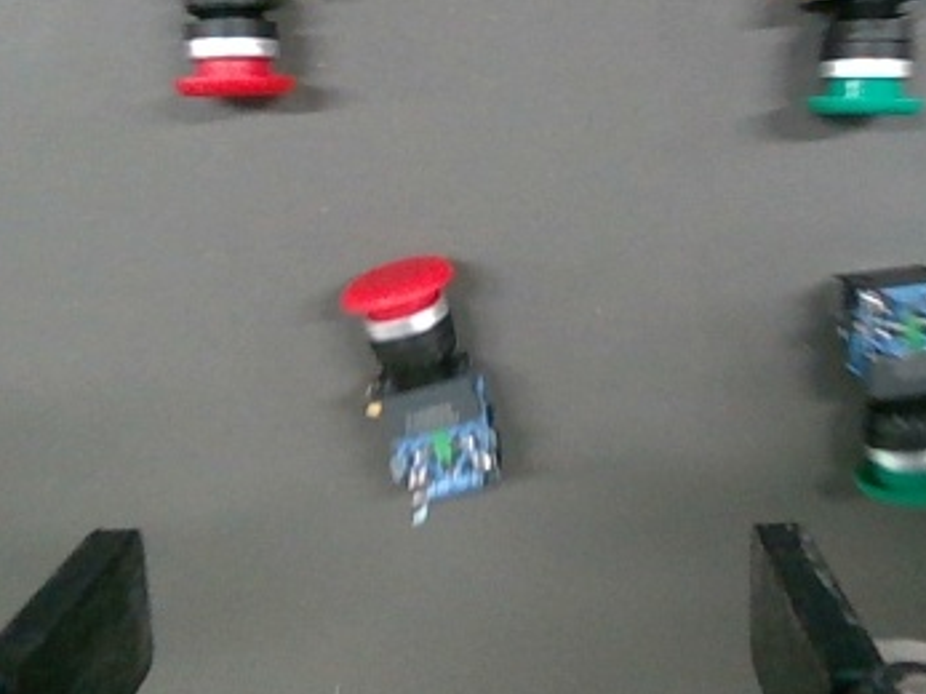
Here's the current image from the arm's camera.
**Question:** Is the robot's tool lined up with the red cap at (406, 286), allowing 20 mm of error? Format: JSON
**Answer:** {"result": false}

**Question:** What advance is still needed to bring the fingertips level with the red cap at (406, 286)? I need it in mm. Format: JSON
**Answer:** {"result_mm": 176}

